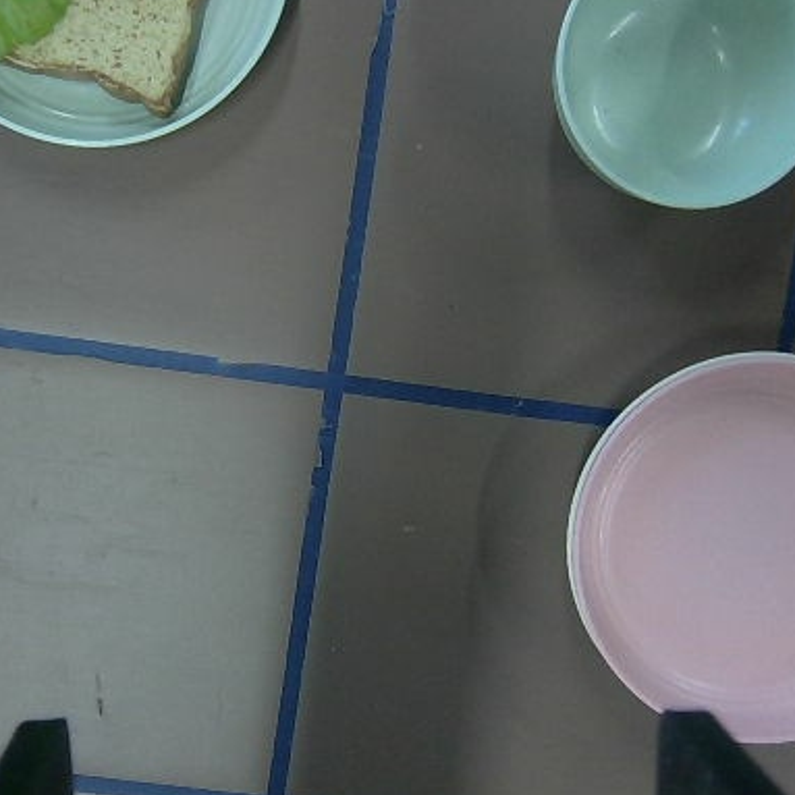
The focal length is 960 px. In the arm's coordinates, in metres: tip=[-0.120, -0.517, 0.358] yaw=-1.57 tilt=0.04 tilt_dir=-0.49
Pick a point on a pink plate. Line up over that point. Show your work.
Pink plate: at (756, 524)
Going straight down, the gripper lands at: (293, 452)
Offset right in the picture ≈ 0.253 m
Offset up in the picture ≈ -0.043 m
Picture right, in the arm's axes = (cos(yaw), sin(yaw)) = (cos(-1.57), sin(-1.57)) = (0.001, -1.000)
Picture up, in the arm's axes = (-sin(yaw), cos(yaw)) = (1.000, 0.001)
Move = offset right × picture right + offset up × picture up = 0.253 × (0.001, -1.000) + (-0.043) × (1.000, 0.001) = (-0.043, -0.253) m
Goal = tip + move = (-0.120, -0.517) + (-0.043, -0.253) = (-0.163, -0.770) m
Length of the move = √((-0.043)² + (-0.253)²) = 0.257 m
Lined up to begin with (within 0.02 m)? 0.257 ≥ 0.02, so no
